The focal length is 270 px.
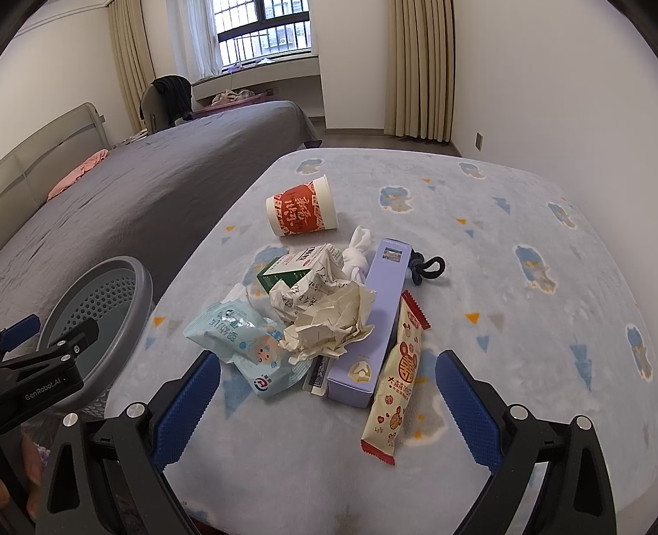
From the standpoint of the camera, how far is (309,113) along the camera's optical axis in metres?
2.520

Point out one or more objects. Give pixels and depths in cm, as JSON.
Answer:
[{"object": "blanket", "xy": [523, 302], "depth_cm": 23.9}]

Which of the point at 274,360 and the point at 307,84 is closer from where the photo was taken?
the point at 274,360

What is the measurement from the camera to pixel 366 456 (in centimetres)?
15.7

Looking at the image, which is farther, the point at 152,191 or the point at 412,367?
the point at 152,191

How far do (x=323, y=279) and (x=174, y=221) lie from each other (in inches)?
24.32

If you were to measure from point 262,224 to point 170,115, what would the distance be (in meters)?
2.243

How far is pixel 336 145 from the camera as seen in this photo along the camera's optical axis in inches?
76.01

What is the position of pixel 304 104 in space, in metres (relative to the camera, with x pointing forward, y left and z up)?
(2.437, 0.252, 1.721)

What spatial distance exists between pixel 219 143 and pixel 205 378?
895mm

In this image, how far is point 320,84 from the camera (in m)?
2.210

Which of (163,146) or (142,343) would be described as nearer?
(142,343)

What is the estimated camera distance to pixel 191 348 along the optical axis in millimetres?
234

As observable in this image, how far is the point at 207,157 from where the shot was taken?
723 millimetres

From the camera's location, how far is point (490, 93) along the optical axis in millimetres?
956

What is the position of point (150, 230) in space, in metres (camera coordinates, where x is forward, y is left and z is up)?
(0.542, 0.432, 0.097)

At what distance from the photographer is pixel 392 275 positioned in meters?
0.221

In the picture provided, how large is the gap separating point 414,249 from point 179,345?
0.287 meters
